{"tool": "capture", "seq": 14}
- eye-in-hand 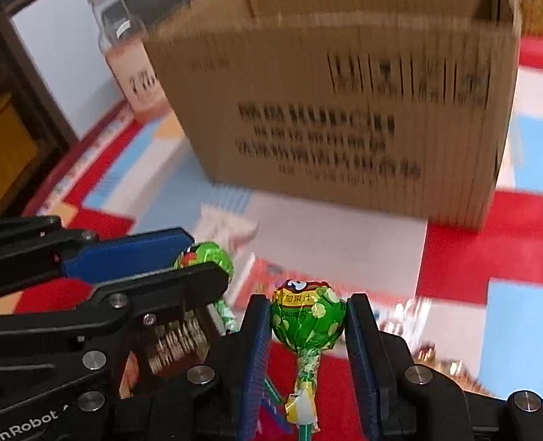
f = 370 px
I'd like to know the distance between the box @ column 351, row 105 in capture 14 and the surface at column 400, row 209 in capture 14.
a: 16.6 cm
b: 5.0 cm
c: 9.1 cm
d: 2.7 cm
c
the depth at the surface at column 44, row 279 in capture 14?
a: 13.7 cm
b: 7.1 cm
a
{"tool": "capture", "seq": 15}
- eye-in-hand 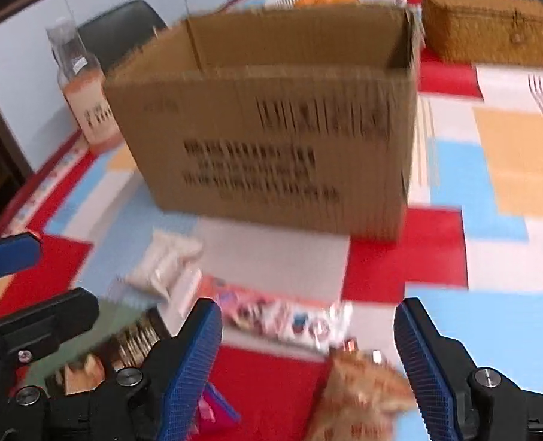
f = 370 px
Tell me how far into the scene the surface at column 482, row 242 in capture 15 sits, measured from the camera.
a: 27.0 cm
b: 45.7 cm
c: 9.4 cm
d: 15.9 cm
a
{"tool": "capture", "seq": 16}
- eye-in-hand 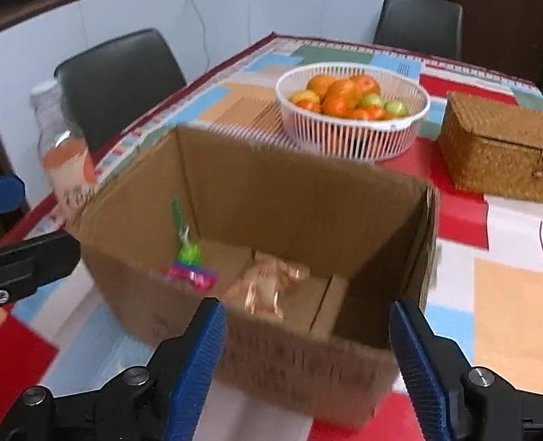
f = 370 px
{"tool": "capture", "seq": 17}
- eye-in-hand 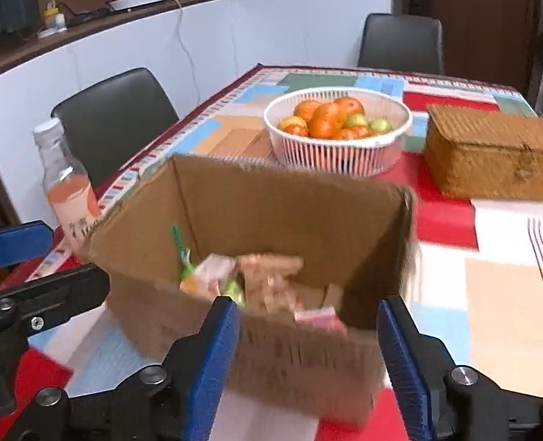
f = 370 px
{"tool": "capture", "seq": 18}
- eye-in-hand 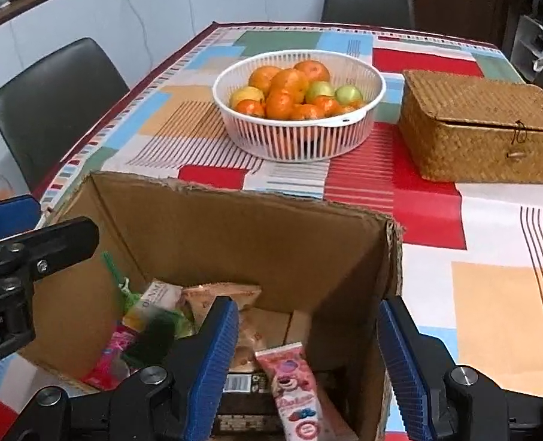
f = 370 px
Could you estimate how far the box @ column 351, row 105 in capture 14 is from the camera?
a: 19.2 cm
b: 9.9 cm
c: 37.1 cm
a
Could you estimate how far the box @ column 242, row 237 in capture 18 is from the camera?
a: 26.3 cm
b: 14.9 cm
a
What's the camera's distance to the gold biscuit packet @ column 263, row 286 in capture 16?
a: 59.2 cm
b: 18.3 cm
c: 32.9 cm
c
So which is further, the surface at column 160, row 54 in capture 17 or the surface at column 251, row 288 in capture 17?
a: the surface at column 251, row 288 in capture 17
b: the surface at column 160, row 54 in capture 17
b
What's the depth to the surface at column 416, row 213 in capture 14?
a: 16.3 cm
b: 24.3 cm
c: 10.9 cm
b
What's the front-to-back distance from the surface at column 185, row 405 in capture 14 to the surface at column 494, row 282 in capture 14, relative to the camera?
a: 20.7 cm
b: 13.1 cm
b
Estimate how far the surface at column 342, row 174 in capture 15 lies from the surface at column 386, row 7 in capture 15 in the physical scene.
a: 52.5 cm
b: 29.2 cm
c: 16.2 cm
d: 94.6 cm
c
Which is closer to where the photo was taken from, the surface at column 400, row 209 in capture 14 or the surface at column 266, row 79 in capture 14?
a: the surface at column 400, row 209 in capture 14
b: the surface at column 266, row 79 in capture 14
b
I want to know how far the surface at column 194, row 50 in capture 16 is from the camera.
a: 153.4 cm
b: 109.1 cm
a
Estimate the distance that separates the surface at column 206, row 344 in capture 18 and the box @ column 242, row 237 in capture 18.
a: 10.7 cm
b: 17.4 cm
b
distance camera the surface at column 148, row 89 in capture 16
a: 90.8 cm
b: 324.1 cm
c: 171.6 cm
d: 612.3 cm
a
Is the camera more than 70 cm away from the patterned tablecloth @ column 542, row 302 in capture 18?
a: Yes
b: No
b
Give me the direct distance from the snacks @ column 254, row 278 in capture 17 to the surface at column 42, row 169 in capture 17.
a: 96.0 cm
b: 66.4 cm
a
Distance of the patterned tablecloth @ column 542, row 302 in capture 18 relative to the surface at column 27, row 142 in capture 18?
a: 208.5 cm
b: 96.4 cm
b
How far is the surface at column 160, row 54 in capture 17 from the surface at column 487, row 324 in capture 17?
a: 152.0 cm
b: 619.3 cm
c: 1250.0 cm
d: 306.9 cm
a
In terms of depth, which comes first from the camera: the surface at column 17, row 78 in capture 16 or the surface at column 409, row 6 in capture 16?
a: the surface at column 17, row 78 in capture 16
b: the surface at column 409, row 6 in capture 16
a
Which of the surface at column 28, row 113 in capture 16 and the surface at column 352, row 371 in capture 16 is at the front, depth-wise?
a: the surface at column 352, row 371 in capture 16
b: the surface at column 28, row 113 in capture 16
a
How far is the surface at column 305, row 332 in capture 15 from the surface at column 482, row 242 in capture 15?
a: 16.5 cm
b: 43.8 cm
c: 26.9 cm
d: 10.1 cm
a
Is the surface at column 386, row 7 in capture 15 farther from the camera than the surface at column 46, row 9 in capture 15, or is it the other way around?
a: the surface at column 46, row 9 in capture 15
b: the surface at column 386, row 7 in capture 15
a
